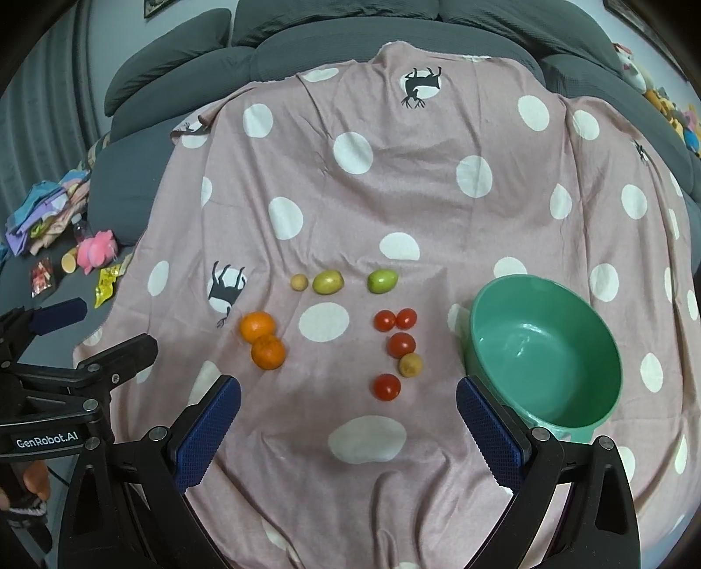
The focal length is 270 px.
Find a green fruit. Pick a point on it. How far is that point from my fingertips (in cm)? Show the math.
Where the fingertips would meet: pixel (351, 373), depth ~ 12.9 cm
Green fruit: pixel (383, 279), depth ~ 38.1 cm
Forward = object depth - fingertip depth = 38.1 - 12.9 = 25.2 cm
Right of the fingertips ~ 4.7 cm
Down from the fingertips ~ -6.5 cm
Distance = sqrt(forward**2 + right**2 + down**2) = sqrt(25.2**2 + 4.7**2 + (-6.5)**2) = 26.4 cm
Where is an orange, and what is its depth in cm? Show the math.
Pixel: (268, 352)
Edges: (260, 337), (276, 368)
Size in the image = sqrt((276 - 260)**2 + (368 - 337)**2) = 35 px
Actual size ~ 4.1 cm
Distance = focal length * actual size / size in the image = 270 * 4.1 / 35 = 31.6 cm
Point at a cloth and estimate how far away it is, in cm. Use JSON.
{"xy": [444, 170], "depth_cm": 37.6}
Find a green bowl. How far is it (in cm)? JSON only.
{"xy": [541, 348], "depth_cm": 29.4}
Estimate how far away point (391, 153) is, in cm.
37.3
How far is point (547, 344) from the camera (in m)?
0.294
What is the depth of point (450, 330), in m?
0.297
